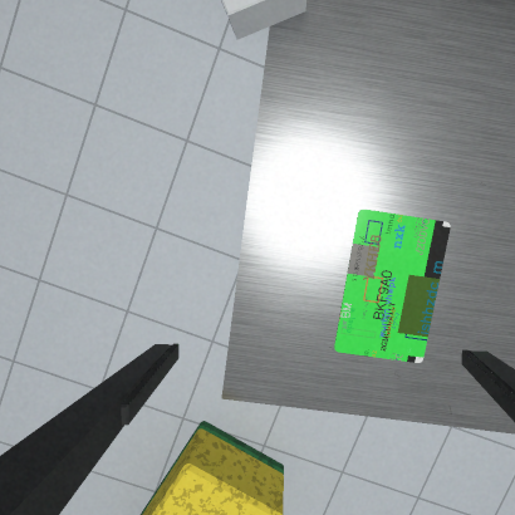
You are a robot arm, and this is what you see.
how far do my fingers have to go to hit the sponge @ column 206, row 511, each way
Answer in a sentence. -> The fingertips need to go 5.6 cm left, 10.3 cm down and 3.9 cm forward.
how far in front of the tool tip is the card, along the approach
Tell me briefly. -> Around 7.2 cm to go.
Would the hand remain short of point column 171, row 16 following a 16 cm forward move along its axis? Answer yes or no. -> no
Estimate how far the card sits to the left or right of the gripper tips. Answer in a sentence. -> I'd say 4.5 cm right.
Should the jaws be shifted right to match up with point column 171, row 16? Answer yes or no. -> no
